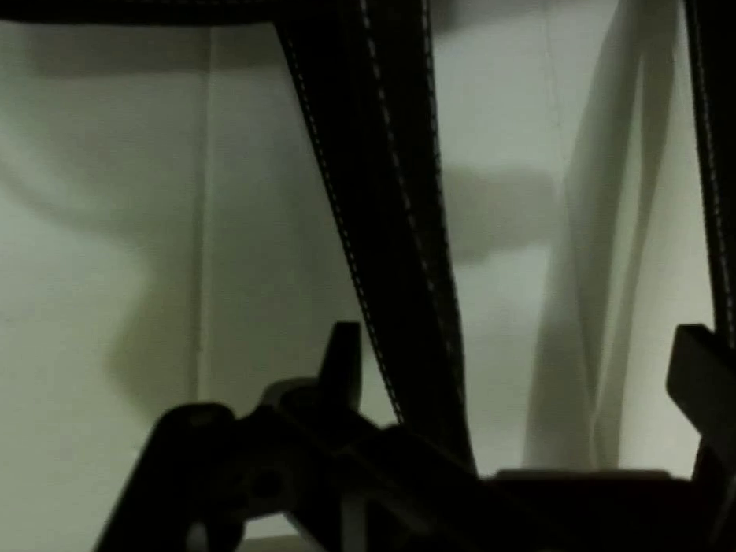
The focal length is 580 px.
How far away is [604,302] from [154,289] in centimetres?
19.0

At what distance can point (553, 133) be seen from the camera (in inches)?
10.77

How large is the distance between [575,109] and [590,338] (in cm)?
11.4

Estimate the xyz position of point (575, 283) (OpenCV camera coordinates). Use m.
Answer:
(0.094, 0.004, 0.256)

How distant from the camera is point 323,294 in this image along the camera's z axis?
233 millimetres

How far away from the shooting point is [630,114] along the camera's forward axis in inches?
11.23

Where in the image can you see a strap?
(396, 222)

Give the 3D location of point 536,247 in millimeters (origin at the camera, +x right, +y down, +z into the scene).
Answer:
(76, -13, 257)

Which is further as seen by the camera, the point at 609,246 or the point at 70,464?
the point at 609,246

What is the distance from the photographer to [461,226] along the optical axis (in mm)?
252

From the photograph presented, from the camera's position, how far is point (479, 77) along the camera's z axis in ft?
0.901

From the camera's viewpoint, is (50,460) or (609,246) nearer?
(50,460)

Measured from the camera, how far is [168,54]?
24.3cm

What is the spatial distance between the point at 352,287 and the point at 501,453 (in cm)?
9.1

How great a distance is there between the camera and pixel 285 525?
21.4 cm

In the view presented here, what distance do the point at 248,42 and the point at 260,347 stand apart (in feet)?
0.428

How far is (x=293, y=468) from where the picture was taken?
115 mm
